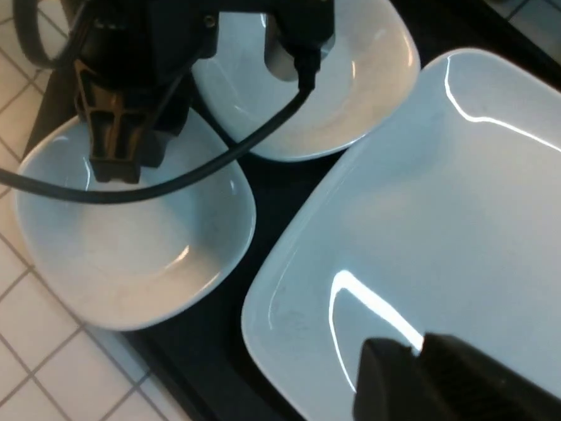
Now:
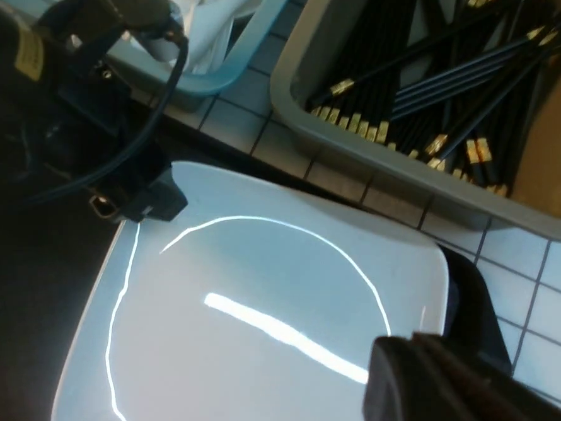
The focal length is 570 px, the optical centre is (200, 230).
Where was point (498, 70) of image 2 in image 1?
out of view
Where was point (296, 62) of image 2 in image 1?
out of view
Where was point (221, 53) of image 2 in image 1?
out of view
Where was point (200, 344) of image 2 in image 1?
[427, 278]
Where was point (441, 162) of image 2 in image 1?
out of view
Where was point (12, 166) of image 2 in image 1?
moved
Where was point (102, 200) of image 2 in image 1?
moved
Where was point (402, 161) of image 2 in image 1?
out of view
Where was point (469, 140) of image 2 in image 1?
out of view
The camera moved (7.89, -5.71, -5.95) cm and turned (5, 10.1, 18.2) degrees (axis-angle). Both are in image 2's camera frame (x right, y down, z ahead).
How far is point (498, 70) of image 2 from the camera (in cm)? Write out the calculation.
In image 1: out of view, so can't triangulate
Estimated depth ≈ 46.4 cm
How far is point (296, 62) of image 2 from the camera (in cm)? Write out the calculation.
In image 1: out of view, so can't triangulate
Estimated depth ≈ 38.8 cm
